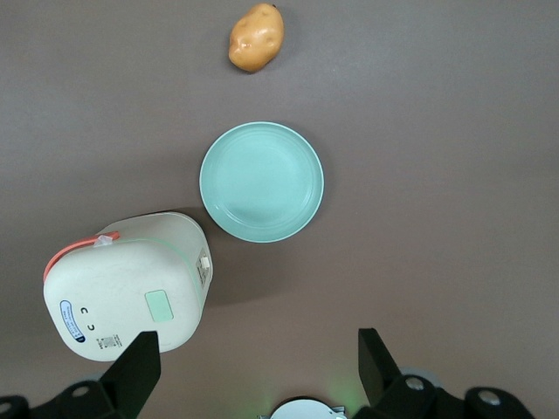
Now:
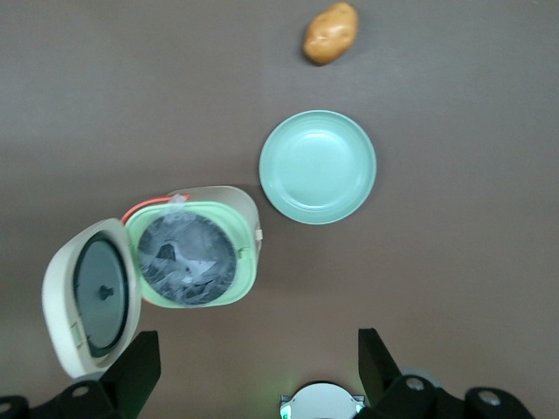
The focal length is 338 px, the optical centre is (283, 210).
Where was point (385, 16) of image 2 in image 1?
[314, 13]
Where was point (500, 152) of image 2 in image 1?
[452, 145]
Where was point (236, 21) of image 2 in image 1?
[152, 33]
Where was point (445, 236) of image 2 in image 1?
[406, 237]
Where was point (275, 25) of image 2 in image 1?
[196, 34]
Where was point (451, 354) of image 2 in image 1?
[426, 354]
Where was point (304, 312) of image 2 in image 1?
[270, 331]
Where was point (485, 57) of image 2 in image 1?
[424, 48]
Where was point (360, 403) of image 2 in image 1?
[340, 414]
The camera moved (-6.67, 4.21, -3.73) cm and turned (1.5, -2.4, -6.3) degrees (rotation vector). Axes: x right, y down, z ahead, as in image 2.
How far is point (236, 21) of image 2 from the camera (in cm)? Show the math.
In image 1: (152, 33)
Lens distortion: small
Corrected for the turn = (152, 33) rotated by (-1.5, 2.4, 6.3) degrees = (189, 34)
Disparity in x = 189 - 236 = -47 px
Pixels from centre = 189 - 283 = -94 px
Depth = (focal length * move right - pixels from centre * move ahead) / disparity = (338 * (-6.67) - (-94) * (-3.73)) / (-47) = (-2254.46 - 350.62) / (-47) = -2605.08 / (-47) = 55.4 cm
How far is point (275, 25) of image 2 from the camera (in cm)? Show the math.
In image 1: (196, 34)
Lens distortion: small
Corrected for the turn = (196, 34) rotated by (-1.5, 2.4, 6.3) degrees = (231, 39)
Disparity in x = 231 - 275 = -44 px
Pixels from centre = 231 - 283 = -52 px
Depth = (focal length * move right - pixels from centre * move ahead) / disparity = (338 * (-6.67) - (-52) * (-3.73)) / (-44) = (-2254.46 - 193.96) / (-44) = -2448.42 / (-44) = 55.6 cm
